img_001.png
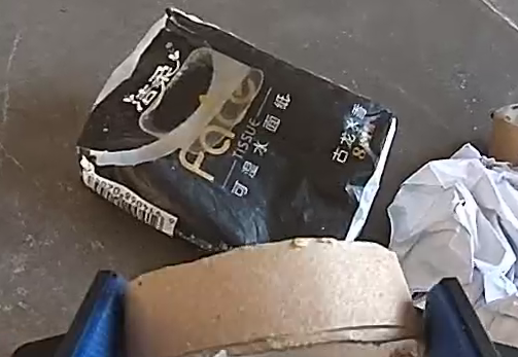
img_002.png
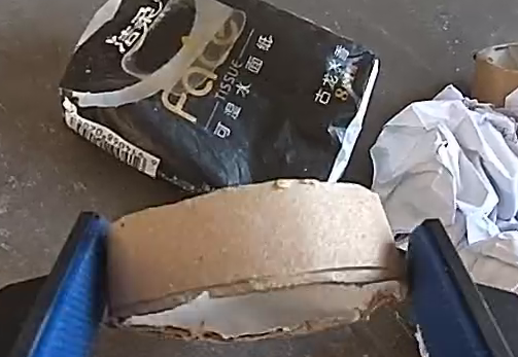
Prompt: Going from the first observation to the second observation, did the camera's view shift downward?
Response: Yes

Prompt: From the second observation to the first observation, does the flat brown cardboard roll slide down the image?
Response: Yes

